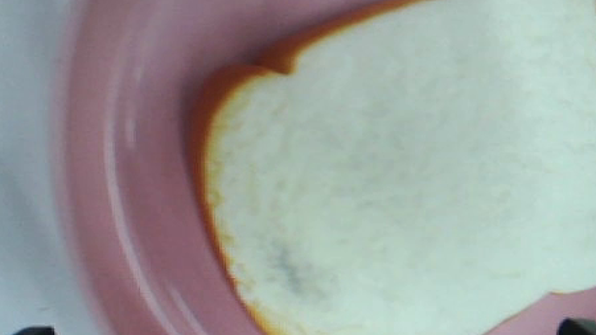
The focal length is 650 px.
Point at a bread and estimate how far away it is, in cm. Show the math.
Pixel: (412, 174)
Endpoints: (371, 6), (488, 330)
Size in pixels = sqrt((488 - 371)^2 + (330 - 6)^2) = 344 px
Actual size: about 10.1 cm
Depth = focal length * actual size / size in pixels = 650 * 10.1 / 344 = 19.1 cm
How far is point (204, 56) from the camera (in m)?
0.18
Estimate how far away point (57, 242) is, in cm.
18.7
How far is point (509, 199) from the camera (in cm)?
19.1
